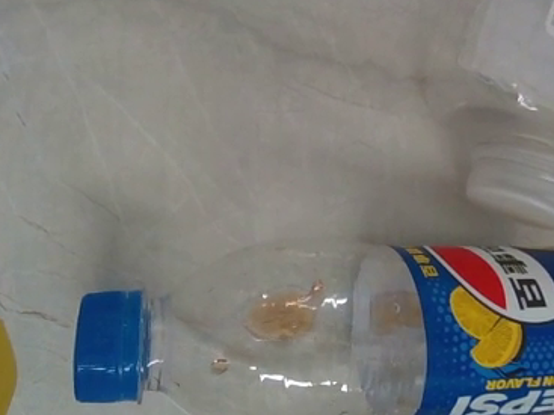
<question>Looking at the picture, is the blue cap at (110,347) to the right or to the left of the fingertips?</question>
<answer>left</answer>
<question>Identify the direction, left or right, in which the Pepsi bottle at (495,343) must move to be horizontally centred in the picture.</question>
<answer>left</answer>
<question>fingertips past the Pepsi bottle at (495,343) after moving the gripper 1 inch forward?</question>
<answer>nope</answer>
